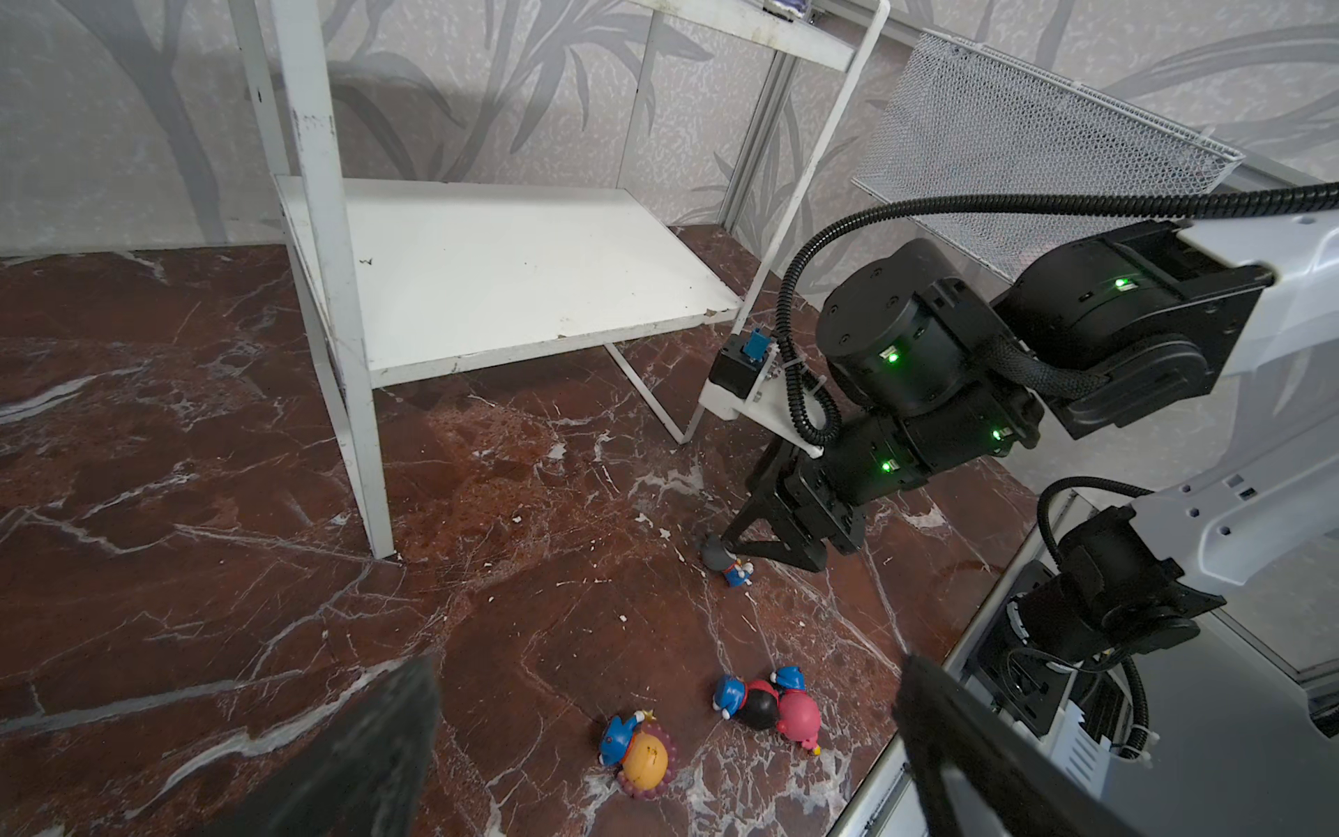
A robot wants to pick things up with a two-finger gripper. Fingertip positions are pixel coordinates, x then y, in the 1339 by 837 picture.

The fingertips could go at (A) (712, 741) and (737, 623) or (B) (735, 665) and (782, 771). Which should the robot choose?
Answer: B

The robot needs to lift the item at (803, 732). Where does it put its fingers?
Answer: [[767, 656], [768, 757]]

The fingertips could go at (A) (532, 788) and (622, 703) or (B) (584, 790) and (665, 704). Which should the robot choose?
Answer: B

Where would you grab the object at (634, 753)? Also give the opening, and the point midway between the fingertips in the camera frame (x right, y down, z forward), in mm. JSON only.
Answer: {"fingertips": [[596, 794], [669, 727]], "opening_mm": 58, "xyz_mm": [-20, 201, 296]}

